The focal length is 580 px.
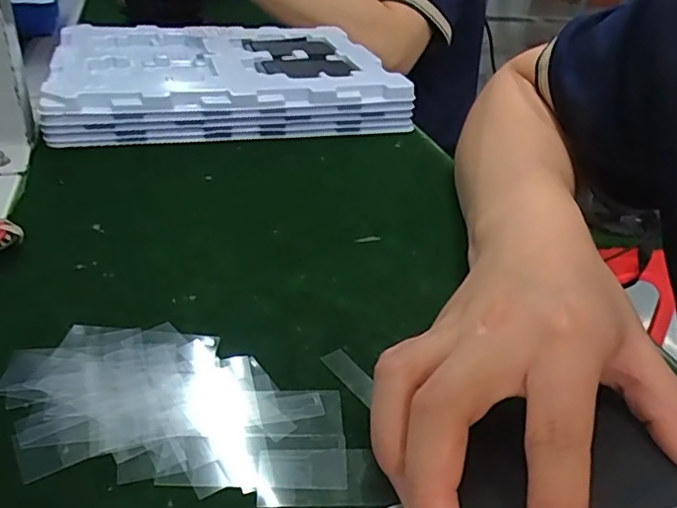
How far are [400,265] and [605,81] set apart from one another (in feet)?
0.479

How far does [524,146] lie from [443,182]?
0.069 metres

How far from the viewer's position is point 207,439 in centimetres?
20.6

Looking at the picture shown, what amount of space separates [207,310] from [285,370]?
0.053 meters

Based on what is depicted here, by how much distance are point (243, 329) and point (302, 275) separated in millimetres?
52

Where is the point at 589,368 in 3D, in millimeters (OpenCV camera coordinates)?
(81, 37, 187)

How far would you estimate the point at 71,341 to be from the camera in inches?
9.46

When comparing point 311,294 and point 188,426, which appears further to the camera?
point 311,294

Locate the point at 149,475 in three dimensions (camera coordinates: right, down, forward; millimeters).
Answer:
(-63, 74, 193)

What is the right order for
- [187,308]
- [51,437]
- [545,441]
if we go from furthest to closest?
[187,308]
[51,437]
[545,441]

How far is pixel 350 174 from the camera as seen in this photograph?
16.76 inches

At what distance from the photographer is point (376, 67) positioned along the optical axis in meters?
0.506

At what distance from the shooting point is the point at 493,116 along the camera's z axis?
14.69 inches

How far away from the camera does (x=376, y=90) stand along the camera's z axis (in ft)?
1.499

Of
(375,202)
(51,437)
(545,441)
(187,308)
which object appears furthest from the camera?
(375,202)

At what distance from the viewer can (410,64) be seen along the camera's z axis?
0.689 m

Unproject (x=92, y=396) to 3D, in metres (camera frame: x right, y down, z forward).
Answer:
(-0.093, 0.054, 0.218)

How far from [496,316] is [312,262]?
0.124m

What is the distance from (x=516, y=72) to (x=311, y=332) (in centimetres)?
24.0

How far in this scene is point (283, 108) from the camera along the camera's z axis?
0.437 m

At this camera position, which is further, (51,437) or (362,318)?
(362,318)

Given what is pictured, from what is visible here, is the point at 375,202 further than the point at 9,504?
Yes

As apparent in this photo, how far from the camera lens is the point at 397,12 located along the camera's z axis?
0.670 meters
